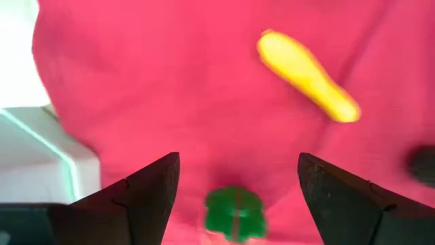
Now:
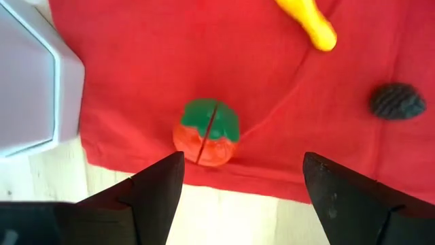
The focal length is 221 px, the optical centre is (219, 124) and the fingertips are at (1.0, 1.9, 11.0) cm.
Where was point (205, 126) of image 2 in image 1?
[230, 229]
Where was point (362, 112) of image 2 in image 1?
[400, 179]
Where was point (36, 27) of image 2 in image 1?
[48, 137]
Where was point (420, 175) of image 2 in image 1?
out of view
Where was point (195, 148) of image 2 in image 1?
out of view
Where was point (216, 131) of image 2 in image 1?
[244, 235]
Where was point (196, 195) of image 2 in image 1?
out of view
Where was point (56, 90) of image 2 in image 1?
[76, 192]
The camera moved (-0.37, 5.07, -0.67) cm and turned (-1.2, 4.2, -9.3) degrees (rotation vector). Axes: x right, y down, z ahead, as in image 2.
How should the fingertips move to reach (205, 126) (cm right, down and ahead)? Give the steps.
In image 1: (230, 229)
Lens distortion: small
With the camera's turn undone = (230, 229) rotated by (1.2, -4.2, 9.3) degrees = (197, 223)
Disparity in y = 223 - 126 = 97 px
Pixels from centre = 223 - 124 = 99 px
Depth = (focal length * move down - pixels from centre * move ahead) / disparity = (221 * 5.07 - 99 * (-0.67)) / 97 = (1120.47 - (-66.33)) / 97 = 1186.8 / 97 = 12.2 cm
Right of the camera = (x - centre x) * depth / focal length = (205 - 219) * 12.2 / 221 = -0.8 cm
Down from the camera = (y - centre y) * depth / focal length = (126 - 124) * 12.2 / 221 = 0.1 cm
Offset = (right, down, depth) - fingertips = (-0.8, 0.1, 12.2) - (1.0, 1.9, 11.0) = (-1.8, -1.8, 1.2) cm
Would the fingertips close on that exact spot? no
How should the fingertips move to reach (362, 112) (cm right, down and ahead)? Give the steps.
In image 1: (400, 179)
Lens distortion: small
With the camera's turn undone = (400, 179) rotated by (1.2, -4.2, 9.3) degrees = (364, 197)
Disparity in y = 197 - 112 = 85 px
Pixels from centre = 197 - 124 = 73 px
Depth = (focal length * move down - pixels from centre * move ahead) / disparity = (221 * 5.07 - 73 * (-0.67)) / 85 = (1120.47 - (-48.91)) / 85 = 1169.38 / 85 = 13.8 cm
Right of the camera = (x - centre x) * depth / focal length = (362 - 219) * 13.8 / 221 = 8.9 cm
Down from the camera = (y - centre y) * depth / focal length = (112 - 124) * 13.8 / 221 = -0.7 cm
Offset = (right, down, depth) - fingertips = (8.9, -0.7, 13.8) - (1.0, 1.9, 11.0) = (7.9, -2.6, 2.8) cm
Would the fingertips close on that exact spot? no
